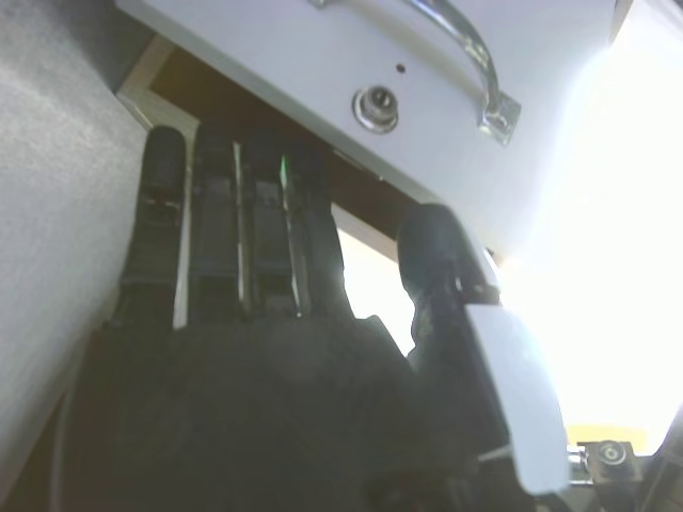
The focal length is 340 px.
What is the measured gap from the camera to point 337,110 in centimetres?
15.0

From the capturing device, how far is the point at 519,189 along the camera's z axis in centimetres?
17.9

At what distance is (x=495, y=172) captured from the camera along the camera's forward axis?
17.5 centimetres

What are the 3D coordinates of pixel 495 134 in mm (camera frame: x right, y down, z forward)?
(81, -74, 178)

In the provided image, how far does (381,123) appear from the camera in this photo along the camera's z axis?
15.3 cm

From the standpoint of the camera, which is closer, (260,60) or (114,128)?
(260,60)

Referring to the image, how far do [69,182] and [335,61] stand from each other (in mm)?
168

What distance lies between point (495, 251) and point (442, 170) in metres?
0.050

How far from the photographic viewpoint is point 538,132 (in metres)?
0.190

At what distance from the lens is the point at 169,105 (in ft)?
0.627

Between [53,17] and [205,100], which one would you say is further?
[205,100]

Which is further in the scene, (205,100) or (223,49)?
(205,100)

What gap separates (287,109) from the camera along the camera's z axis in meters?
0.151

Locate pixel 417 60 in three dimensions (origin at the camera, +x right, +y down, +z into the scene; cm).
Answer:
(3.8, -10.9, 16.8)

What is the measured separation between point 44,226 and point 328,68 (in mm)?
187

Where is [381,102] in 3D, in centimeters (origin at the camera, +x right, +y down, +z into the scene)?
(1.7, -7.7, 15.1)

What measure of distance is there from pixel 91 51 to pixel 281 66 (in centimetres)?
9.7

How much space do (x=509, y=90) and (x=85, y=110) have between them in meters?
0.234

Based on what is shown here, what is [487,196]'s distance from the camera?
0.171 m

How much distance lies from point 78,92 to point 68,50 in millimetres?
22

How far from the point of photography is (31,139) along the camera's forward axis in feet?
0.496
